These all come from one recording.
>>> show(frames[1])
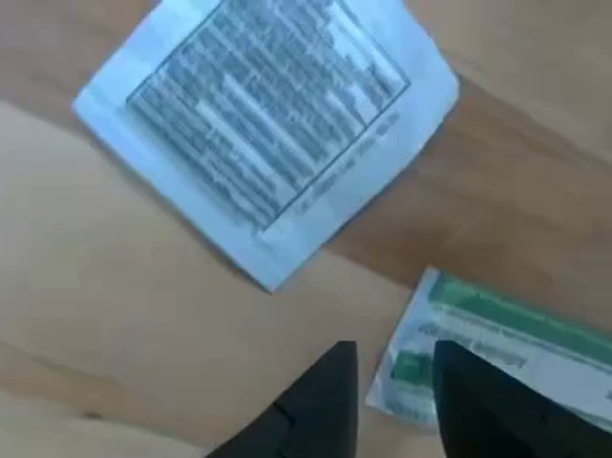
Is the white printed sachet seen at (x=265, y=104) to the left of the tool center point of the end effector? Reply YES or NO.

YES.

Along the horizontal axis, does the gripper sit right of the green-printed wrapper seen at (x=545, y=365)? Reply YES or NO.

NO.

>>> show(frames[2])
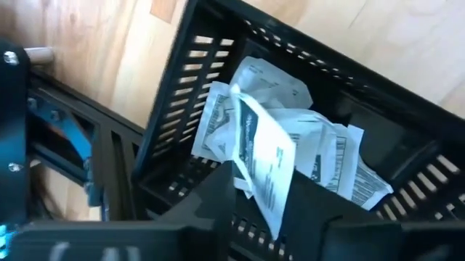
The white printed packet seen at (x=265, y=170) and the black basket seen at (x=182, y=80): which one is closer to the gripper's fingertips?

The white printed packet.

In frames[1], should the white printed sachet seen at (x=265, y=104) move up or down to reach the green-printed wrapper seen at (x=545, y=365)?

Down.

